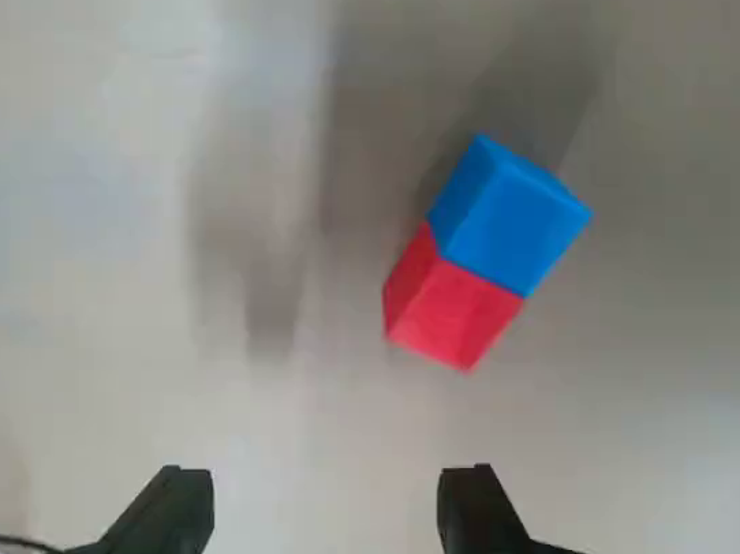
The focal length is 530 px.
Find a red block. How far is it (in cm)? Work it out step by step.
Location: (445, 311)
Opposite edges: (407, 347), (467, 271)
Span in pixels = √((467 - 407)² + (347 - 271)²) = 97 px
Physical span ≈ 3.3 cm
Distance from the camera = focal length · physical span / span in pixels = 530 · 3.3 / 97 = 18.0 cm
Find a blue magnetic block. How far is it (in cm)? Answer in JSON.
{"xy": [503, 219], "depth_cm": 15.6}
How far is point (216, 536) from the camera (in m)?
0.281
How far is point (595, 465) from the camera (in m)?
0.260
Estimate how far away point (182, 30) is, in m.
0.164
